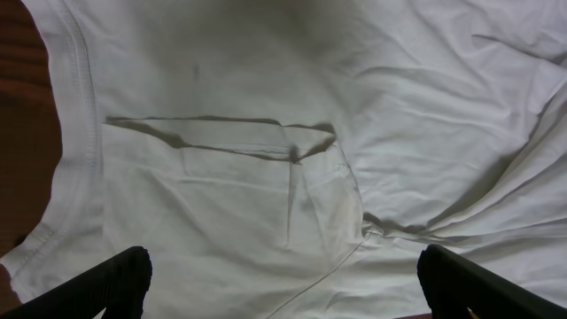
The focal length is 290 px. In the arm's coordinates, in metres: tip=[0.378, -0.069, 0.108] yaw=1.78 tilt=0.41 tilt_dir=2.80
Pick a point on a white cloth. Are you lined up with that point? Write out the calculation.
White cloth: pixel (423, 80)
Where the gripper would land: (247, 187)
Error right in the image: about 0.136 m
Error up in the image: about 0.082 m
Image right, in the arm's axes = (cos(yaw), sin(yaw)) = (cos(1.78), sin(1.78)) = (-0.208, 0.978)
Image up, in the arm's axes = (-sin(yaw), cos(yaw)) = (-0.978, -0.208)
Move = error right * image right + error up * image up = 0.136 * (-0.208, 0.978) + 0.082 * (-0.978, -0.208) = (-0.108, 0.116) m
Goal = tip + move = (0.378, -0.069) + (-0.108, 0.116) = (0.270, 0.047) m
Length of the move = sqrt((-0.108)^2 + 0.116^2) = 0.158 m
Lined up (within 0.02 m)? 0.158 >= 0.02, so no
